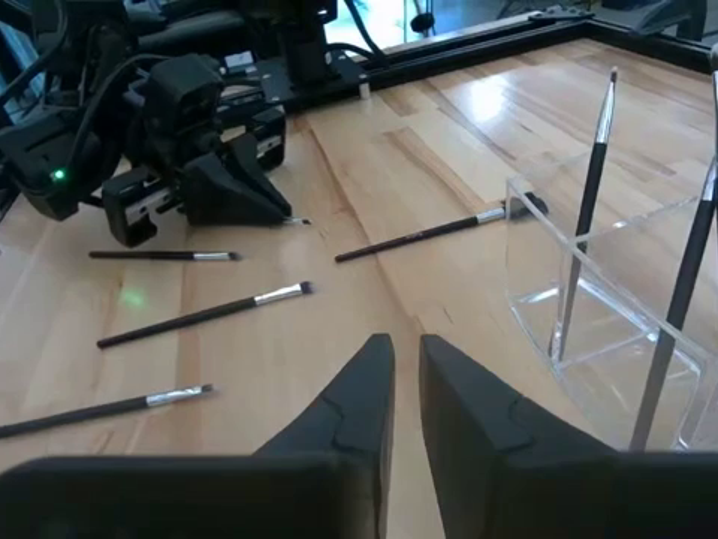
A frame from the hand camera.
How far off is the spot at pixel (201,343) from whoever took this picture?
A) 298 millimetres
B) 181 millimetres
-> A)
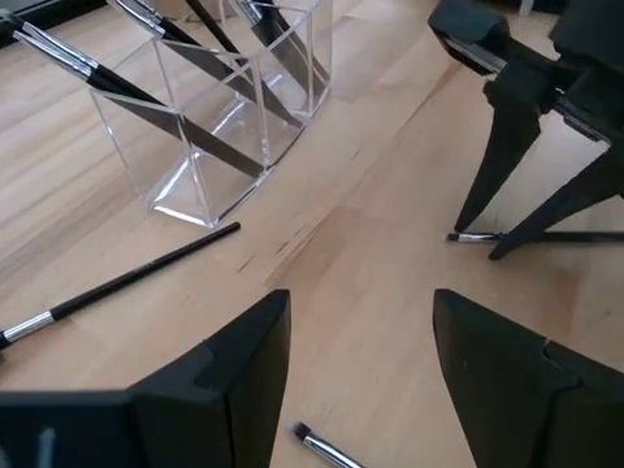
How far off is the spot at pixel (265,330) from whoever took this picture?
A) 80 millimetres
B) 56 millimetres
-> A)
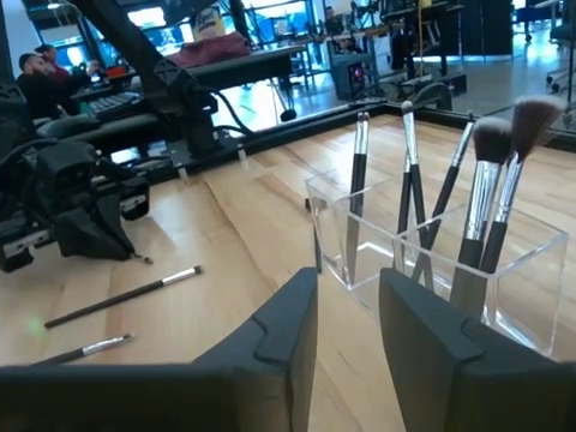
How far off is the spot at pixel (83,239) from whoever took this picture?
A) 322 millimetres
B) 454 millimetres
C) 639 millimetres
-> B)
